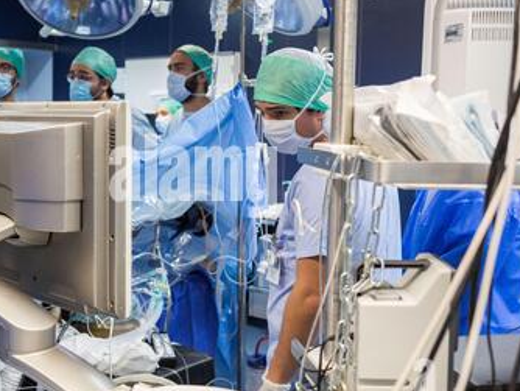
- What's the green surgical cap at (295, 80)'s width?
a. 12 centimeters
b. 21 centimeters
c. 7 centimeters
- b
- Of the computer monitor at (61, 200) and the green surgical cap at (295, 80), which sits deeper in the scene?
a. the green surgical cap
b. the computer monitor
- a
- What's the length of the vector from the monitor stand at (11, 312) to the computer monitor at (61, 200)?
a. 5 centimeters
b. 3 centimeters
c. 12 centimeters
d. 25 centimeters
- d
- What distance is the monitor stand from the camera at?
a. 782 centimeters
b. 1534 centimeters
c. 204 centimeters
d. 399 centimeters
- c
